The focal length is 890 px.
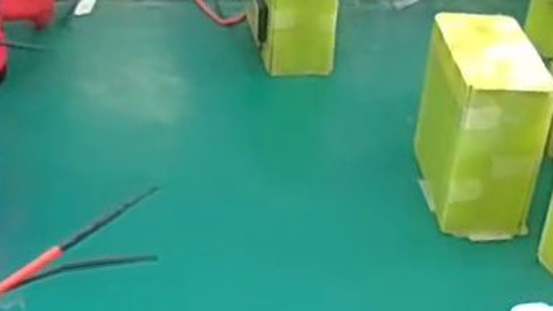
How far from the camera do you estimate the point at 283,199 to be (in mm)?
818

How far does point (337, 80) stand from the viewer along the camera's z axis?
1.04 m

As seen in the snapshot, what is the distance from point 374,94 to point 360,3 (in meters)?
0.20

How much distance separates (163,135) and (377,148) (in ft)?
0.73

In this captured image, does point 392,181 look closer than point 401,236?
No

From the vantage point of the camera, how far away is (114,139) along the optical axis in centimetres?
91.1

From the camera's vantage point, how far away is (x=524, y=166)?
0.73 meters

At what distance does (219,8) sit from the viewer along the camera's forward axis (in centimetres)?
111.7

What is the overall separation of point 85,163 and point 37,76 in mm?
153

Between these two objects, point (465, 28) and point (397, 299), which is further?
point (465, 28)

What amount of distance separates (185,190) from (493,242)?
284mm

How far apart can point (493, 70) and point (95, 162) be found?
15.43 inches

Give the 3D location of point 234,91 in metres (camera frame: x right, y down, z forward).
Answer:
(-0.047, -0.072, 1.011)

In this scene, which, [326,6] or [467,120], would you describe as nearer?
[467,120]

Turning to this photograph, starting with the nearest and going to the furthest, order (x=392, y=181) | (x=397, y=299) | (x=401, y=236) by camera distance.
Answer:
(x=397, y=299)
(x=401, y=236)
(x=392, y=181)

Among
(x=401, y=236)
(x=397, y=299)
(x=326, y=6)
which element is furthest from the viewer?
(x=326, y=6)

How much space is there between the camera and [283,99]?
1004 millimetres

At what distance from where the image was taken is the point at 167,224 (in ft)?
2.50

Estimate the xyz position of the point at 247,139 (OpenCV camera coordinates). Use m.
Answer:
(-0.030, -0.016, 0.946)

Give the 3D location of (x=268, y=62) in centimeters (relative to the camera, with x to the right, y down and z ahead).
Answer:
(-0.8, -10.1, 98.4)

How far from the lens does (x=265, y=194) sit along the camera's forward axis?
0.83 meters

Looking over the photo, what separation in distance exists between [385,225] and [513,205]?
0.365 feet

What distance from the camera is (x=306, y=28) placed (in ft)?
3.10
